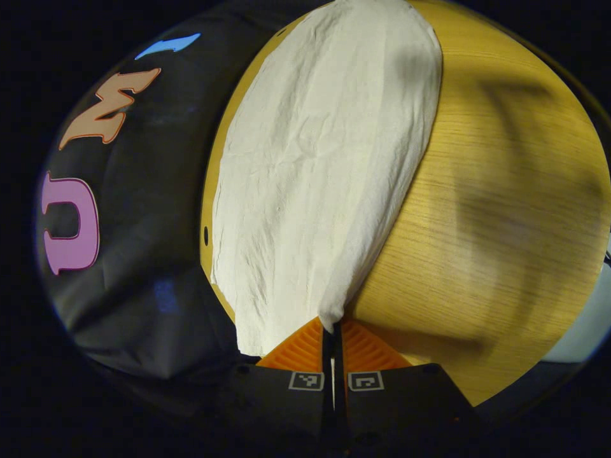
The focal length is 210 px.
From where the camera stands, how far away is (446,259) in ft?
0.266

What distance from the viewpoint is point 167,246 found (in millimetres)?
504

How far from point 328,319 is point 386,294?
0.136 ft

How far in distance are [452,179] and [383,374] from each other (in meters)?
0.104

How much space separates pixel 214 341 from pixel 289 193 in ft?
2.130

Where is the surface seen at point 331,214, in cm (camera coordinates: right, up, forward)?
(1.7, 1.1, 13.5)

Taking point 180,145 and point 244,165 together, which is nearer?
point 244,165

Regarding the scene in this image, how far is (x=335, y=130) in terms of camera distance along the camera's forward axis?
0.432ft

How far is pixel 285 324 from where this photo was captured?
180mm

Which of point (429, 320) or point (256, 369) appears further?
point (429, 320)

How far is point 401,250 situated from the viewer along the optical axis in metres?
0.101

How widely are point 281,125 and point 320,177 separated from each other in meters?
0.099

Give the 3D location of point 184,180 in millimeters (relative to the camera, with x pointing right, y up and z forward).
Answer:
(-363, 162, 514)

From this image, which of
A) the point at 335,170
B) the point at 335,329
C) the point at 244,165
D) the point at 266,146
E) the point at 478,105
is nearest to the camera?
the point at 478,105

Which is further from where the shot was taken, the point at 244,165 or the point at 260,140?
the point at 244,165

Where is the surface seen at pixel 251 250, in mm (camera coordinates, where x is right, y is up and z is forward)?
(-60, -26, 220)

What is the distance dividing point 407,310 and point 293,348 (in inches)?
2.68

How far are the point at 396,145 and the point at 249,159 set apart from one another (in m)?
0.203

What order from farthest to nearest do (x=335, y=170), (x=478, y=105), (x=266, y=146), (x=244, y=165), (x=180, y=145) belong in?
(x=180, y=145) → (x=244, y=165) → (x=266, y=146) → (x=335, y=170) → (x=478, y=105)

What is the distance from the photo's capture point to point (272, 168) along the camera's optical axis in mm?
193

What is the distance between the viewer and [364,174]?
0.114m

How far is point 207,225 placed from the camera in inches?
19.61

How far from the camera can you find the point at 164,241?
19.49 inches
